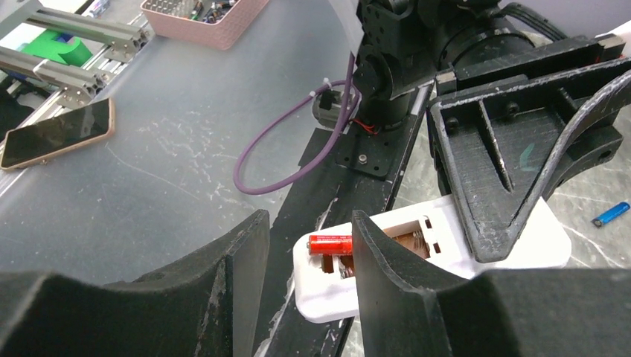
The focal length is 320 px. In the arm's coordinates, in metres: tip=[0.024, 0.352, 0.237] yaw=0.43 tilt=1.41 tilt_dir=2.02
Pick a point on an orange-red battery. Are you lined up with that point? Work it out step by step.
Orange-red battery: pixel (323, 245)
Spot straight below the gripper: (313, 233)
Gap right in the picture ≈ 0.005 m
Gap up in the picture ≈ -0.006 m
Picture right, in the arm's axes = (cos(yaw), sin(yaw)) = (cos(0.43), sin(0.43)) = (0.909, 0.417)
Picture up, in the arm's axes = (-sin(yaw), cos(yaw)) = (-0.417, 0.909)
Move = gap right × picture right + gap up × picture up = 0.005 × (0.909, 0.417) + (-0.006) × (-0.417, 0.909) = (0.007, -0.003) m
New position = tip + move = (0.024, 0.352) + (0.007, -0.003) = (0.031, 0.349) m
Distance to move = √(0.007² + (-0.003)²) = 0.008 m
Lined up (within 0.02 m)? 0.008 < 0.02, so yes
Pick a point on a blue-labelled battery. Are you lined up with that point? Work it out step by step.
Blue-labelled battery: pixel (610, 212)
Spot straight below the gripper: (313, 233)
Gap right in the picture ≈ 0.315 m
Gap up in the picture ≈ 0.093 m
Picture right, in the arm's axes = (cos(yaw), sin(yaw)) = (cos(0.43), sin(0.43)) = (0.909, 0.417)
Picture up, in the arm's axes = (-sin(yaw), cos(yaw)) = (-0.417, 0.909)
Move = gap right × picture right + gap up × picture up = 0.315 × (0.909, 0.417) + 0.093 × (-0.417, 0.909) = (0.248, 0.216) m
New position = tip + move = (0.024, 0.352) + (0.248, 0.216) = (0.272, 0.568) m
Distance to move = √(0.248² + 0.216²) = 0.329 m
Lined up (within 0.02 m)? 0.329 ≥ 0.02, so no
